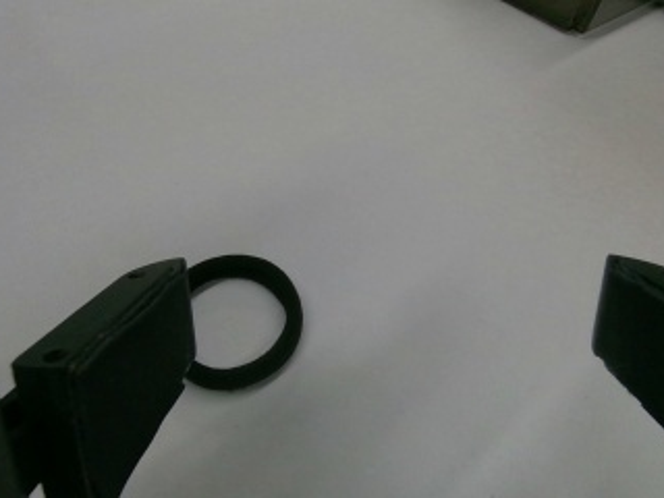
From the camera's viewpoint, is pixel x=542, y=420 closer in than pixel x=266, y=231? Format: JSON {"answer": true}
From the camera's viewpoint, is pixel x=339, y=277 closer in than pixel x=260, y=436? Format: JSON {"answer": false}
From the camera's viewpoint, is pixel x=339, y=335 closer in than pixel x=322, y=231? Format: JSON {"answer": true}
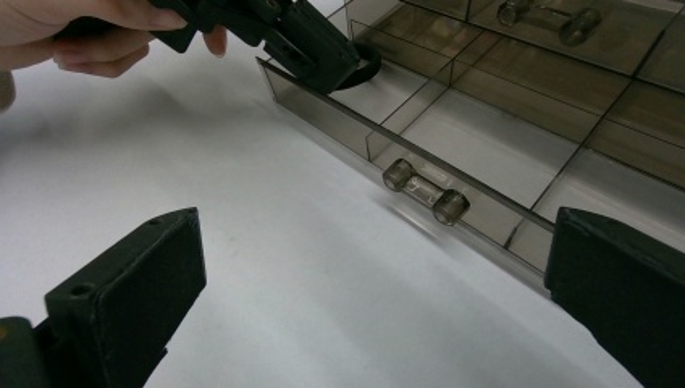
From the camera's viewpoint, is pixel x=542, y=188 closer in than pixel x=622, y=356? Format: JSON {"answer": false}
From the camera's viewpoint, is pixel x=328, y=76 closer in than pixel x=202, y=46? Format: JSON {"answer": true}
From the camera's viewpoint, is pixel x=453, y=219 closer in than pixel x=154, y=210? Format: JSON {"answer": true}
